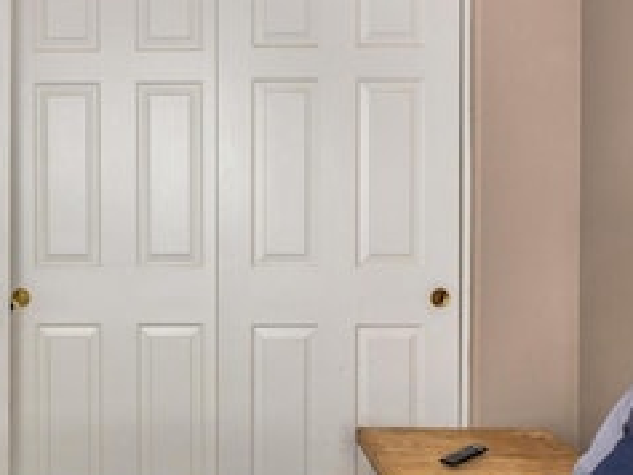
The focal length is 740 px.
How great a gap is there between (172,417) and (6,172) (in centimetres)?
97

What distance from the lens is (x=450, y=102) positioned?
2.55 m

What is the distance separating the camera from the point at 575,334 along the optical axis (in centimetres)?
272

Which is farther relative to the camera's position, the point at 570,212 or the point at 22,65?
the point at 570,212

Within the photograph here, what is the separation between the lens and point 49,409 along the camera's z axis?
2.35 meters

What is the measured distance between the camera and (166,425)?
8.00 ft

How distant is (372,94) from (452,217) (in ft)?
1.55

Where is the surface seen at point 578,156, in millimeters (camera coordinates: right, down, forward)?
(793, -274, 2664)

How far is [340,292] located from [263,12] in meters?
0.95

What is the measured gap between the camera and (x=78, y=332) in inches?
93.0

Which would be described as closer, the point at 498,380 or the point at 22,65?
the point at 22,65

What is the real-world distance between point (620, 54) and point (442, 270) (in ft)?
2.68

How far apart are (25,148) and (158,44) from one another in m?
0.56

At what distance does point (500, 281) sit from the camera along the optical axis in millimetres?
2652

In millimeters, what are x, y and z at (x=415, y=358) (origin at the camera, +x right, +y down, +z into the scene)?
(284, 384, 2603)

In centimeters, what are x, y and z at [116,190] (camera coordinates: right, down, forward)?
(-66, -15, 236)

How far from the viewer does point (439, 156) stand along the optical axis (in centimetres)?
255

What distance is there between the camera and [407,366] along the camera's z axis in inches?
102

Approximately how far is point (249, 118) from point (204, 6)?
1.32ft

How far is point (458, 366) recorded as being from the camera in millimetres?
2637
